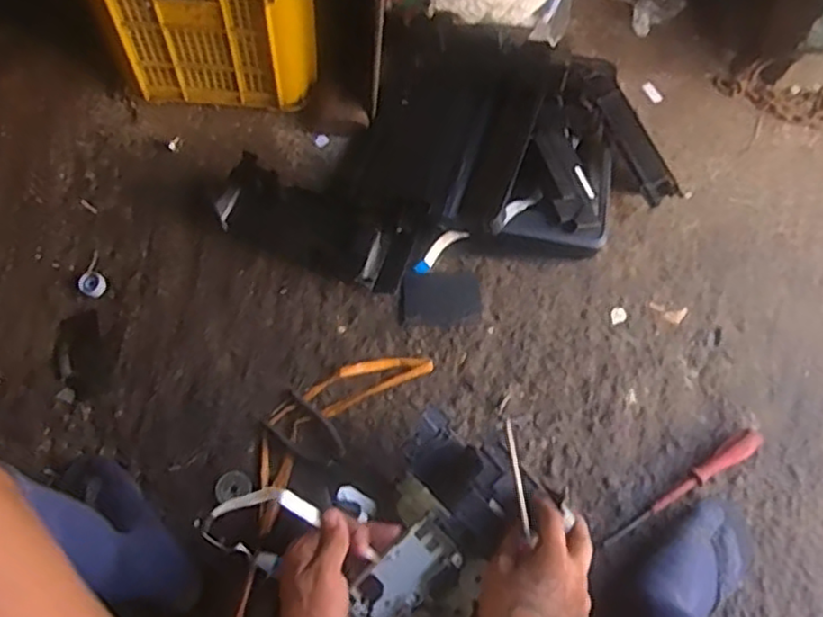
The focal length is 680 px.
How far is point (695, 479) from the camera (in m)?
0.945
